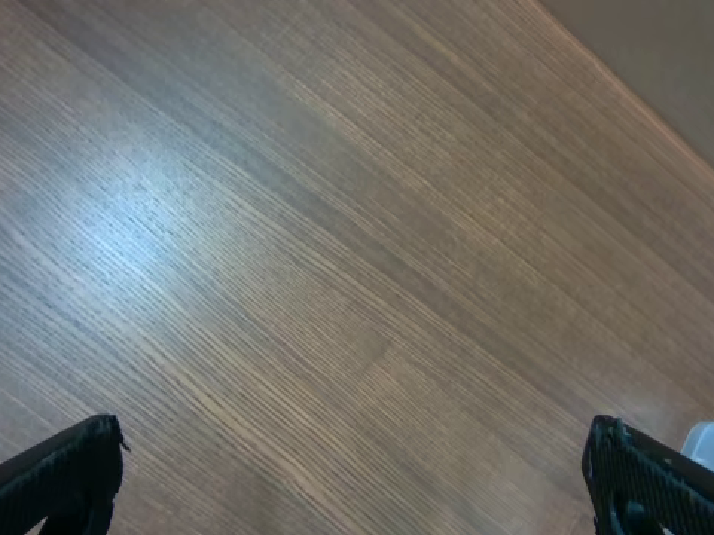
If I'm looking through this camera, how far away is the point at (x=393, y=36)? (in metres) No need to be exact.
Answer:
0.33
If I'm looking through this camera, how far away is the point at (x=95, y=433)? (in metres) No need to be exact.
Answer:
0.09
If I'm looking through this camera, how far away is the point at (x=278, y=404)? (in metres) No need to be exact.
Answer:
0.27
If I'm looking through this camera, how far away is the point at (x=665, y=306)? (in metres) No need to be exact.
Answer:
0.34
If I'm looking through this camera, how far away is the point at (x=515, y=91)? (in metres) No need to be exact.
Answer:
0.35
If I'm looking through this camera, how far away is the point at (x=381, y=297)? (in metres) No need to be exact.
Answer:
0.29
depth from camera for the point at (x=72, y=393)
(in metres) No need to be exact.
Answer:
0.25
